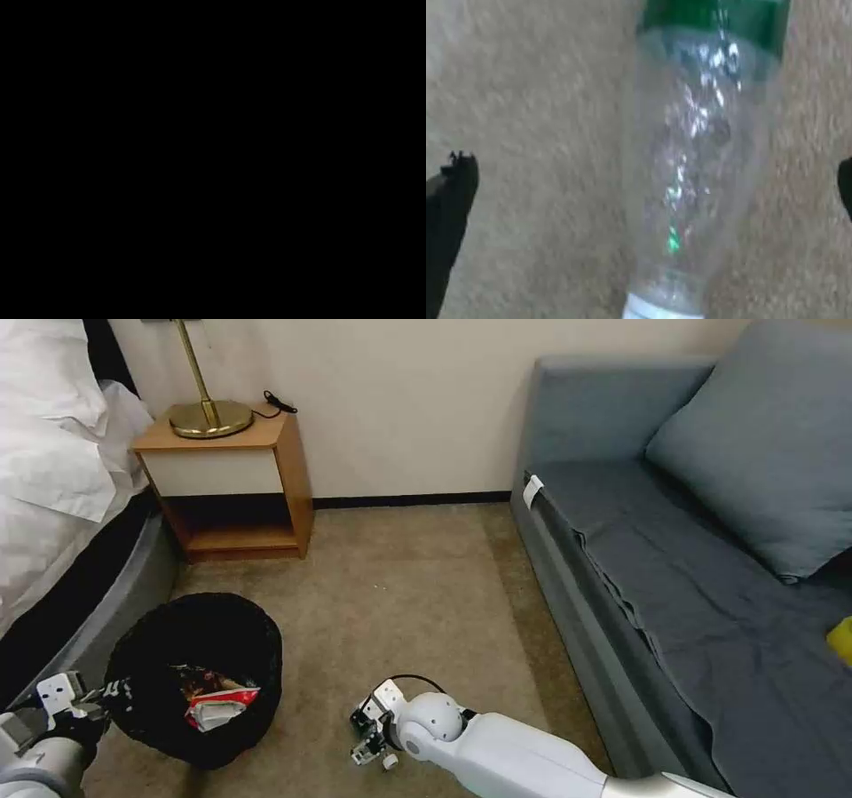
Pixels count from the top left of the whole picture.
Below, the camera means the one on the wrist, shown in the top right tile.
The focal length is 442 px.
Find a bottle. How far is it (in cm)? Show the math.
Position in the image: (705, 109)
Edges: (631, 96), (769, 116)
Span in the image = sqrt((769 - 631)**2 + (116 - 96)**2) = 139 px
Real span ~ 5.2 cm
Depth = focal length * real span / span in the image = 442 * 5.2 / 139 = 16.5 cm
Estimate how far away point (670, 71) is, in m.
0.157
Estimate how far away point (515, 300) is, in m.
0.196
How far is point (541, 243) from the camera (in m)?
0.197
